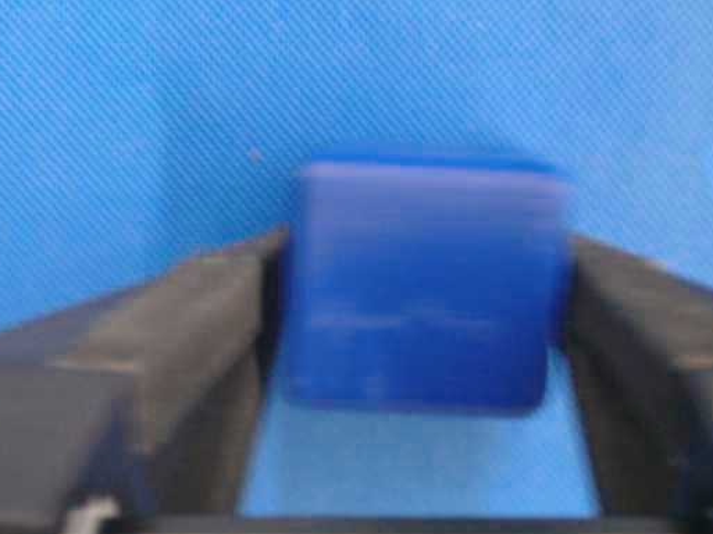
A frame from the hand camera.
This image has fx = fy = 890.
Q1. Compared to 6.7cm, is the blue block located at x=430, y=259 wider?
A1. nope

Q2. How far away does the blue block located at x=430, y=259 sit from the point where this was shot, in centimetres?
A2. 13.5

